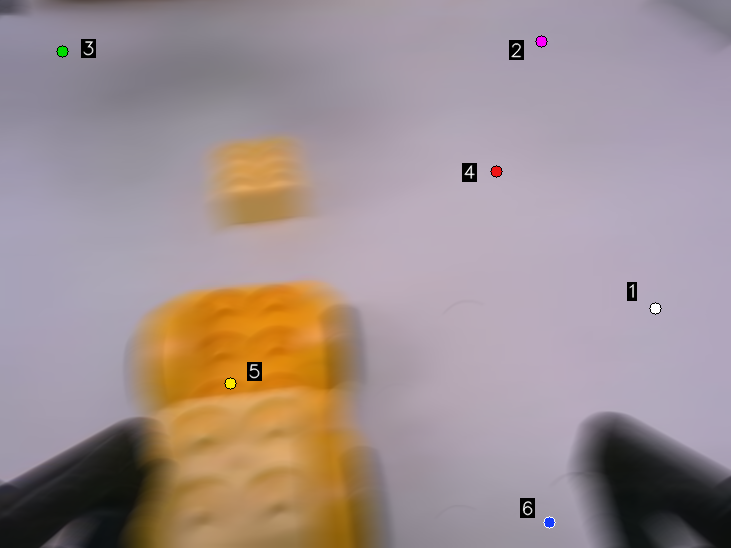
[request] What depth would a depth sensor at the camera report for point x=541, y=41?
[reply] Roughly 34.2 cm.
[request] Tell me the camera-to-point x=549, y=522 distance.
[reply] Roughly 13.6 cm.
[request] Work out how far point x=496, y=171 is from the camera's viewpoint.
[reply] Roughly 23.9 cm.
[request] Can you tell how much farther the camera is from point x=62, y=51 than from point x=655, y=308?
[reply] Roughly 9.7 cm.
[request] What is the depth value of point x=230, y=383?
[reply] Roughly 13.0 cm.
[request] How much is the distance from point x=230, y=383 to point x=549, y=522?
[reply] Roughly 10.6 cm.
